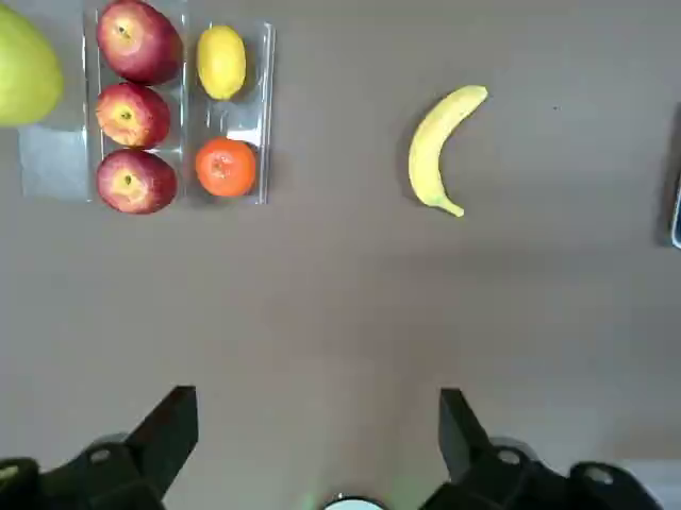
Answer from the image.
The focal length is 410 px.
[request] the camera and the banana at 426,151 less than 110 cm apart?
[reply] yes
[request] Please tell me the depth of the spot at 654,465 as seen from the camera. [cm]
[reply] 69.2 cm
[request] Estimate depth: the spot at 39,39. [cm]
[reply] 38.8 cm
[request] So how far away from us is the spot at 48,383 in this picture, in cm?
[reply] 65.4 cm
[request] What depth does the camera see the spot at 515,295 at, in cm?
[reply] 62.6 cm
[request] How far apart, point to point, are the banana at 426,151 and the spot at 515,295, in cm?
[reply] 26.0 cm
